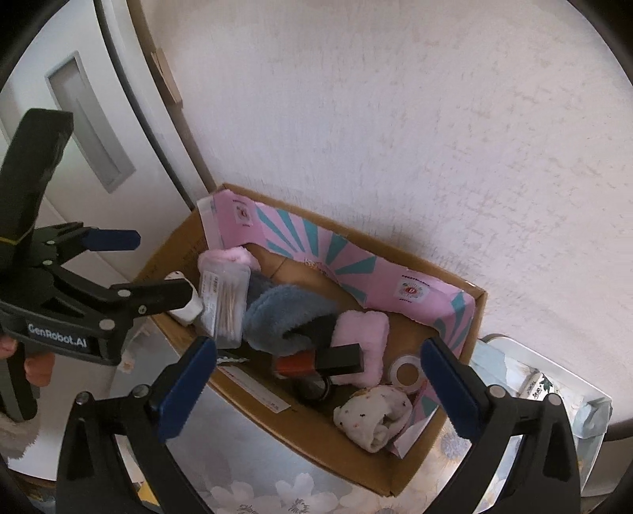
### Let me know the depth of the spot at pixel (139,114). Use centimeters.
20.3 cm

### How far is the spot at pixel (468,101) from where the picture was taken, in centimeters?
8.6 cm

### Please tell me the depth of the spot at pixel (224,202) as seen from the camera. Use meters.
0.286 m

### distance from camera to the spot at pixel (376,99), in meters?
0.119 m

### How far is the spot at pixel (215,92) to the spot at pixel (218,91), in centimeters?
0.7 cm

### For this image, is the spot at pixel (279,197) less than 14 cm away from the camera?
nope

